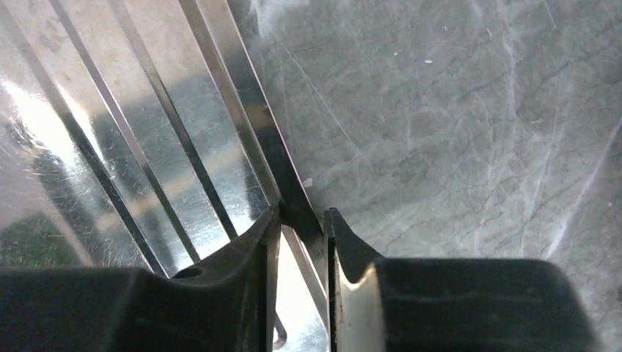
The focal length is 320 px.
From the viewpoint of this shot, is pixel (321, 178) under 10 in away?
yep

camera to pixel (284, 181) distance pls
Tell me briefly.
In camera coordinates, pixel (284, 181) has a depth of 14.8 cm.

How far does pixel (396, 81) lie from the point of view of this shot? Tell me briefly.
From the viewpoint of this photo, pixel (396, 81) is 13.7 cm away.

